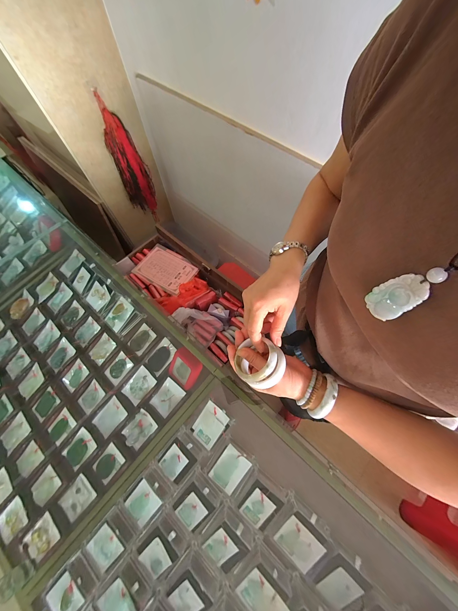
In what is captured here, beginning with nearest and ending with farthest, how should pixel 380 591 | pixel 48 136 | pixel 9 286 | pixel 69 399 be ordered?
pixel 380 591, pixel 69 399, pixel 9 286, pixel 48 136

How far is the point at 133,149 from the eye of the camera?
88.3 cm

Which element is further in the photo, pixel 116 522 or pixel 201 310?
pixel 201 310

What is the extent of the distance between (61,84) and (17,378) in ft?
2.822

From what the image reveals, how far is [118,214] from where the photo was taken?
1.098 meters

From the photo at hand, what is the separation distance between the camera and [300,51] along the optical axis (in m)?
0.427

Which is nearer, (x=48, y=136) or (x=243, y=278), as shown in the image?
(x=243, y=278)

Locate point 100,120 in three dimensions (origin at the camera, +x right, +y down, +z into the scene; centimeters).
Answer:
(-47.2, -67.9, 77.7)

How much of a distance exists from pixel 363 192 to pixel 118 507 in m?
0.657

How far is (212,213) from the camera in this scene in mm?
1003

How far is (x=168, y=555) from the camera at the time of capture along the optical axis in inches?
14.59

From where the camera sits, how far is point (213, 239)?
3.793ft

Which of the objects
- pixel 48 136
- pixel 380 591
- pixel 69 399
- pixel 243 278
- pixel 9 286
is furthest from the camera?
pixel 48 136

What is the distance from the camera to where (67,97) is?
676mm

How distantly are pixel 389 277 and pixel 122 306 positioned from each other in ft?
1.785

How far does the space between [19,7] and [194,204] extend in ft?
2.163

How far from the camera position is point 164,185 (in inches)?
44.46

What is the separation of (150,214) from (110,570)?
131.6 cm

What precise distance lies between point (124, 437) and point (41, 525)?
0.205 meters

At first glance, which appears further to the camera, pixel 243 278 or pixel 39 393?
pixel 243 278

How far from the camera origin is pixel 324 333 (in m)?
0.318

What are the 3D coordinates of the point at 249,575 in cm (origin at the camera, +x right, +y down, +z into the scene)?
(3.5, 45.9, 36.1)

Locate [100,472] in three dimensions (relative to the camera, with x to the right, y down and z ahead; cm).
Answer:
(-26.9, 34.9, 44.4)
